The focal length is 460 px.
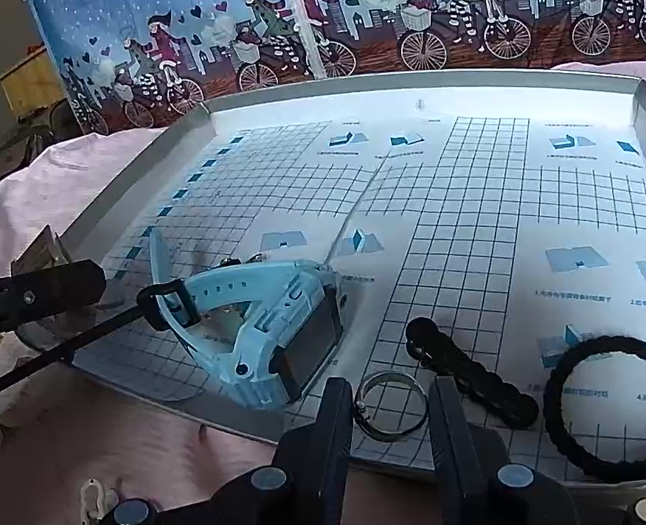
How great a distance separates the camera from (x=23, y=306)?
0.463 feet

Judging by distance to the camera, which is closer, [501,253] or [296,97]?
[501,253]

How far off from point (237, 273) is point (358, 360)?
57mm

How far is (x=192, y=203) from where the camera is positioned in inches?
12.05

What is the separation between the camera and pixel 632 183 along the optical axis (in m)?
0.196

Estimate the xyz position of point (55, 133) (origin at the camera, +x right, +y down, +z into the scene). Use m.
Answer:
(-0.831, -0.393, 1.177)

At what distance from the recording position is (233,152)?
354 millimetres

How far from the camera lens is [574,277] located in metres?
0.165

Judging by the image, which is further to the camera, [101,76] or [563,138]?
[101,76]

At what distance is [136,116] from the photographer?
1.076 meters

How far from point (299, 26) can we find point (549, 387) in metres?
0.895

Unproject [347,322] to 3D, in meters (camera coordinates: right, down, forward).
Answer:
(0.010, 0.025, 0.185)

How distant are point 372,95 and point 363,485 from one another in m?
0.269

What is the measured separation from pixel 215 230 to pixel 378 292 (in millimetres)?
121

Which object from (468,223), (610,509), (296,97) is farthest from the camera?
(296,97)

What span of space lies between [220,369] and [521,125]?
237 millimetres

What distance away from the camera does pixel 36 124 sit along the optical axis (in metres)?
1.189

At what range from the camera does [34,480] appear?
167mm

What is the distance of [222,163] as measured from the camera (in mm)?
344

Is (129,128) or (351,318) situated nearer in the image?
(351,318)

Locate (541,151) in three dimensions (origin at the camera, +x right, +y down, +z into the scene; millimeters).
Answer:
(126, -66, 237)

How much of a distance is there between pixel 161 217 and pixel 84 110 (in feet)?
3.540

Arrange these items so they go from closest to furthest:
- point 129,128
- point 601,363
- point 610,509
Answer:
point 610,509
point 601,363
point 129,128
